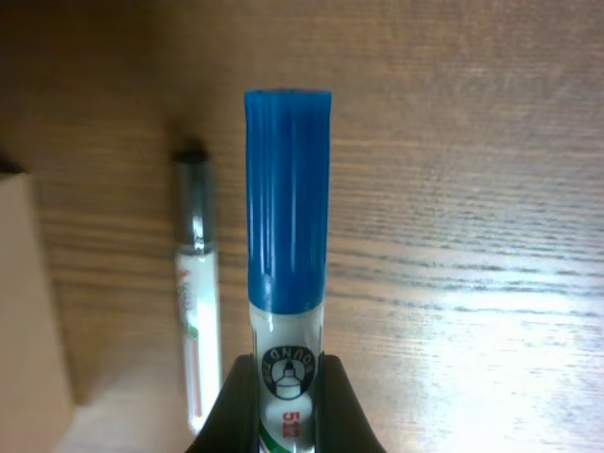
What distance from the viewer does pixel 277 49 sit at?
0.461ft

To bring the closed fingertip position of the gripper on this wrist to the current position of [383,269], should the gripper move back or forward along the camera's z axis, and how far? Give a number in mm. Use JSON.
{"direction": "forward", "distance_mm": 75}

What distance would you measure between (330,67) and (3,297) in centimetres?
15.4

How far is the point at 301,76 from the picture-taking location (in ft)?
0.470

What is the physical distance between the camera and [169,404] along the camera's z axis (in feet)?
0.684

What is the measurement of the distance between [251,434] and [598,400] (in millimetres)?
194

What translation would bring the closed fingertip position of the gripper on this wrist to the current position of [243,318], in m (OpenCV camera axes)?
(-0.023, 0.007, 0.090)

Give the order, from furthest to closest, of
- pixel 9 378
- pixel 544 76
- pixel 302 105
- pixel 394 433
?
1. pixel 394 433
2. pixel 9 378
3. pixel 544 76
4. pixel 302 105

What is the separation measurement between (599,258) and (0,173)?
0.241 m

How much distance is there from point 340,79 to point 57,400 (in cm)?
20.0

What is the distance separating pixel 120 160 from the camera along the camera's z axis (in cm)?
16.0

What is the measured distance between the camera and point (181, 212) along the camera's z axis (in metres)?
0.151

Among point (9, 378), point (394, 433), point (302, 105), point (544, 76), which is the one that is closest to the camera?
point (302, 105)

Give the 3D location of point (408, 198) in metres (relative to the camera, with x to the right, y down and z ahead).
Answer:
(0.041, -0.011, 0.158)

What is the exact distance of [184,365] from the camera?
198 mm

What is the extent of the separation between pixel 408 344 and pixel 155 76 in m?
0.152

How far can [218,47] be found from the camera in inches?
5.56

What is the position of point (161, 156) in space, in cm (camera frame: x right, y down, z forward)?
(-5.5, -2.7, 15.8)

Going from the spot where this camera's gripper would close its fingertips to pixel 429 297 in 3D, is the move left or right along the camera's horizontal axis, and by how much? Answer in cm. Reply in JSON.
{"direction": "right", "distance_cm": 5.7}

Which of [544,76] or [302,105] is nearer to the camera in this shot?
[302,105]

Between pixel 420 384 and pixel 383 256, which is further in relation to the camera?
pixel 420 384

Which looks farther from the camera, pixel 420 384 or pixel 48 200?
pixel 420 384

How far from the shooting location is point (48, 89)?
151 millimetres

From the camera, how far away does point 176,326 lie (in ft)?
0.620

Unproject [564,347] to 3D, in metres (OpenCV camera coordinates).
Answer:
(0.113, 0.052, 0.178)

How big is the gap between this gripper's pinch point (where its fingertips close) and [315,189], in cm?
4.8
